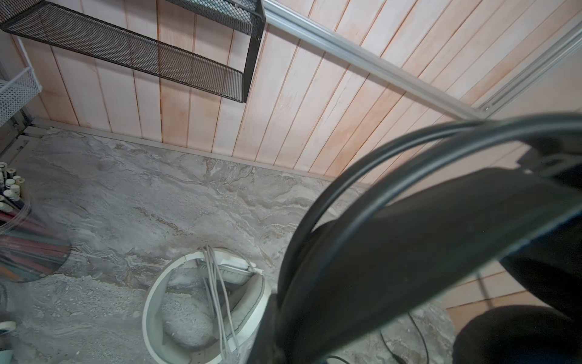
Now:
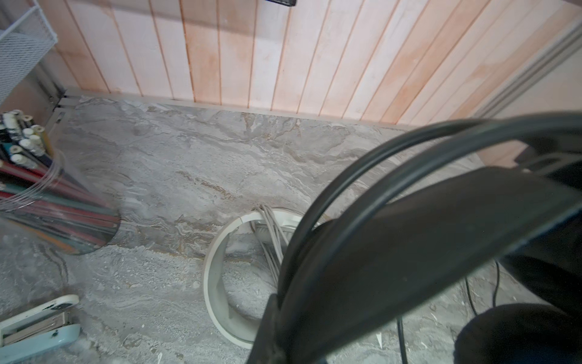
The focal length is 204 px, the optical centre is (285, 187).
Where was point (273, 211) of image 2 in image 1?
[214, 251]
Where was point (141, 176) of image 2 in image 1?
[98, 210]
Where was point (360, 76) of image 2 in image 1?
[307, 140]
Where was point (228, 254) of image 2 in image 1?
[171, 286]
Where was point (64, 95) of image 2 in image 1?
[30, 123]
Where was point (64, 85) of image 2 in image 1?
[33, 114]
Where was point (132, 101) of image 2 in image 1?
[101, 137]
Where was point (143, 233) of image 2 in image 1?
[92, 264]
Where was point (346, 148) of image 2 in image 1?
[292, 196]
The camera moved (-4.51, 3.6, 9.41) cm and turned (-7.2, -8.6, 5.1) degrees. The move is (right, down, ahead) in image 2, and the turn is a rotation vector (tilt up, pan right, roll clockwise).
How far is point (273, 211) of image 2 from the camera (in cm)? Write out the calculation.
In image 1: (214, 251)
Lens distortion: small
With the camera's turn undone = (214, 251) rotated by (7.2, 8.6, -5.1) degrees = (253, 226)
Disparity in x = 253 - 273 = -20 px
Pixels from centre = 253 - 285 = -32 px
Depth = (focal length × move right - pixels from centre × move ahead) / disparity = (204 × (-4.51) - (-32) × 9.41) / (-20) = (-920.04 - (-301.12)) / (-20) = -618.92 / (-20) = 30.9 cm
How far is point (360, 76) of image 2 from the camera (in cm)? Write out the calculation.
In image 1: (307, 140)
Lens distortion: small, but non-square pixels can throw off triangulation
Depth by eye ≈ 53.7 cm
